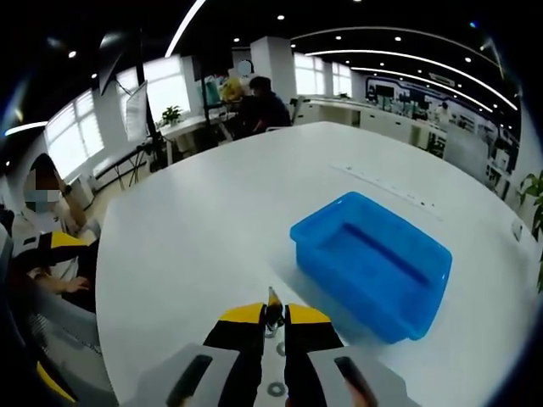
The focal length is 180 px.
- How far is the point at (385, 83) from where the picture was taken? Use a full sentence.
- The point at (385, 83) has a depth from the camera of 351.9 centimeters.
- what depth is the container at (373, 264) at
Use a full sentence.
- The container at (373, 264) appears at a camera distance of 19.4 centimeters.
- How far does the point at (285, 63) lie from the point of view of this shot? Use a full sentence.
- The distance from the camera to the point at (285, 63) is 293.8 centimeters.
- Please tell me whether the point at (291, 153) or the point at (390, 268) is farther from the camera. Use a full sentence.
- Of the point at (291, 153) and the point at (390, 268), the camera is farther from the point at (291, 153).
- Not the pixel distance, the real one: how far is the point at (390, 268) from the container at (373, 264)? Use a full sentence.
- The vector from the point at (390, 268) to the container at (373, 264) has a length of 2.5 centimeters.
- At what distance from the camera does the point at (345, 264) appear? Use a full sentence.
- Seen from the camera, the point at (345, 264) lies at a depth of 20.0 centimeters.
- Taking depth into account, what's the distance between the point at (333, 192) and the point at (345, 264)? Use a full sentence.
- distance from the point at (333, 192) to the point at (345, 264) is roughly 16.6 centimeters
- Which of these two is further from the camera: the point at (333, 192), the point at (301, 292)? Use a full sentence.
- As for the point at (333, 192) and the point at (301, 292), the farther away is the point at (333, 192).
